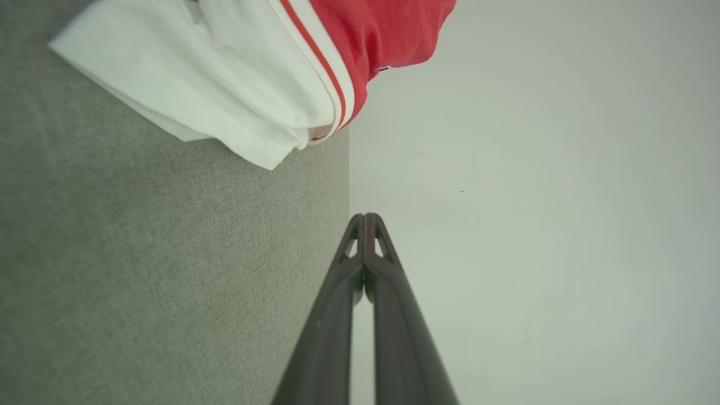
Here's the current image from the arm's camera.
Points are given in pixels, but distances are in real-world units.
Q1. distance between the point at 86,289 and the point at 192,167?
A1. about 0.063 m

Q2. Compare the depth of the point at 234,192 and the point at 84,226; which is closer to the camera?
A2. the point at 84,226

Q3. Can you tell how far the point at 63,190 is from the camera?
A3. about 0.084 m

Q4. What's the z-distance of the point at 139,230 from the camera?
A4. about 0.112 m

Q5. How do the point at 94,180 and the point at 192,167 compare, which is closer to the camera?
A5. the point at 94,180

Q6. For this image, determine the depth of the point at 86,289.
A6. about 0.095 m

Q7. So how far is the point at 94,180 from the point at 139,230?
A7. about 0.027 m

